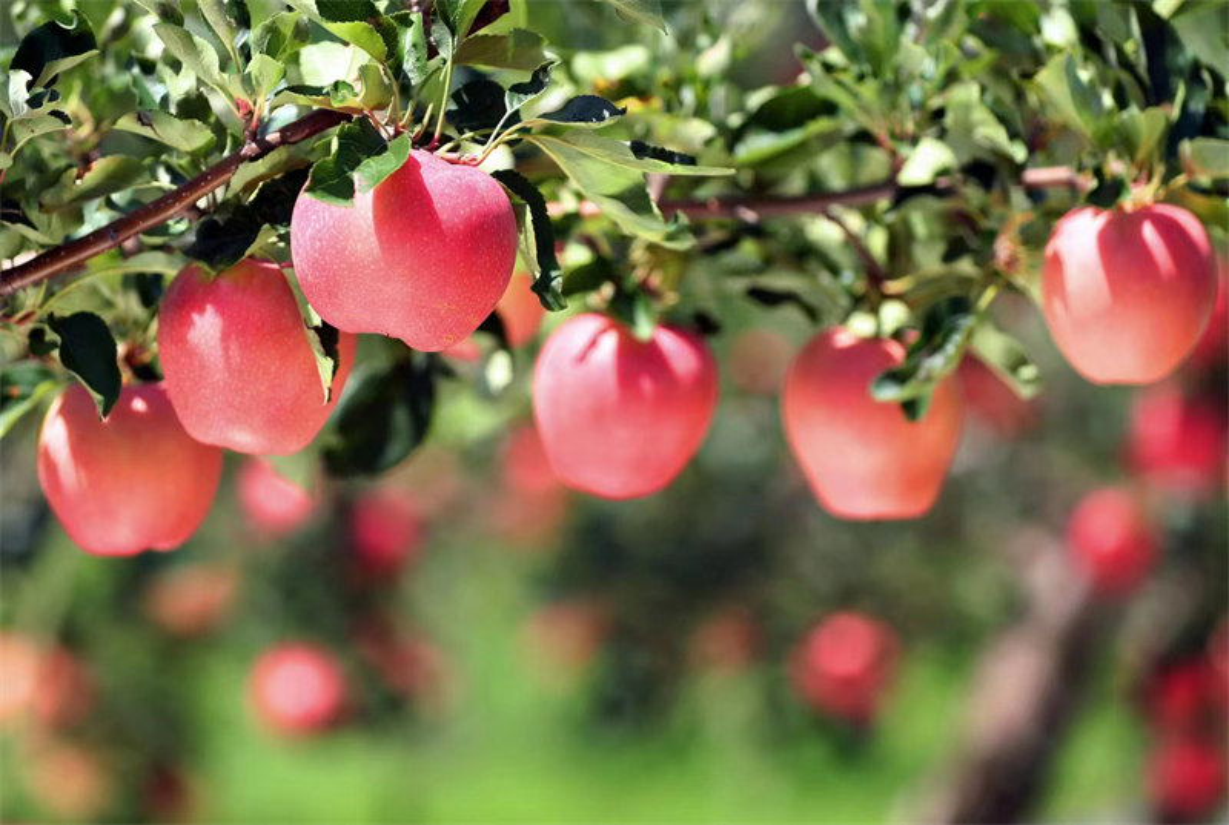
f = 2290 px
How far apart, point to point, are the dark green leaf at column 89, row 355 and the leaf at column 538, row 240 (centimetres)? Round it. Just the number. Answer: 18
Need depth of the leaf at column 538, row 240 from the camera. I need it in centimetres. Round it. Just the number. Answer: 88
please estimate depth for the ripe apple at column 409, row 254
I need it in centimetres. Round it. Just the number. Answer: 83
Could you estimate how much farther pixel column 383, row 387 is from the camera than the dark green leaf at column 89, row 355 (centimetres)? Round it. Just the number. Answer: 20
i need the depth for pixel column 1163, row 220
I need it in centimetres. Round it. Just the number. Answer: 98
